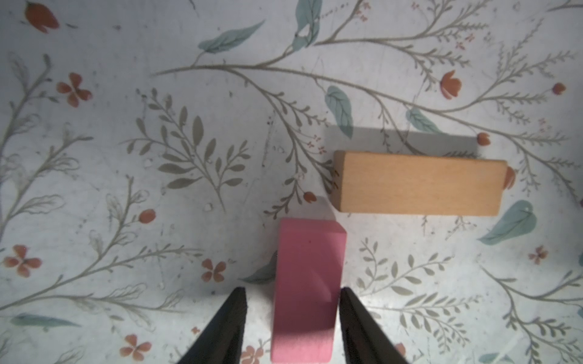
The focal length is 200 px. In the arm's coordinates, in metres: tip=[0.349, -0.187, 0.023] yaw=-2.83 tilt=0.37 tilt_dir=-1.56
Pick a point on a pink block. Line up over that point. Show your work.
Pink block: at (307, 268)
Going straight down, the gripper lands at: (291, 296)
Gap right in the picture ~ 0.006 m
Gap up in the picture ~ 0.017 m
Picture right, in the arm's axes = (cos(yaw), sin(yaw)) = (cos(-2.83), sin(-2.83)) = (-0.952, -0.307)
Picture up, in the arm's axes = (-sin(yaw), cos(yaw)) = (0.307, -0.952)
Move = gap right * picture right + gap up * picture up = 0.006 * (-0.952, -0.307) + 0.017 * (0.307, -0.952) = (0.000, -0.018) m
New position = tip + move = (0.349, -0.187) + (0.000, -0.018) = (0.349, -0.205) m
Distance to move = sqrt(0.000**2 + (-0.018)**2) = 0.018 m
Lined up to begin with (within 0.02 m)? 0.018 < 0.02, so yes
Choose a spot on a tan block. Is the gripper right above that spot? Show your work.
Tan block: at (420, 184)
Going straight down, the gripper lands at: (291, 296)
Gap right in the picture ~ 0.055 m
Gap up in the picture ~ 0.050 m
Picture right, in the arm's axes = (cos(yaw), sin(yaw)) = (cos(-2.83), sin(-2.83)) = (-0.952, -0.307)
Picture up, in the arm's axes = (-sin(yaw), cos(yaw)) = (0.307, -0.952)
Move = gap right * picture right + gap up * picture up = 0.055 * (-0.952, -0.307) + 0.050 * (0.307, -0.952) = (-0.037, -0.064) m
New position = tip + move = (0.349, -0.187) + (-0.037, -0.064) = (0.312, -0.251) m
Distance to move = sqrt((-0.037)**2 + (-0.064)**2) = 0.074 m
Lined up (within 0.02 m)? 0.074 >= 0.02, so no
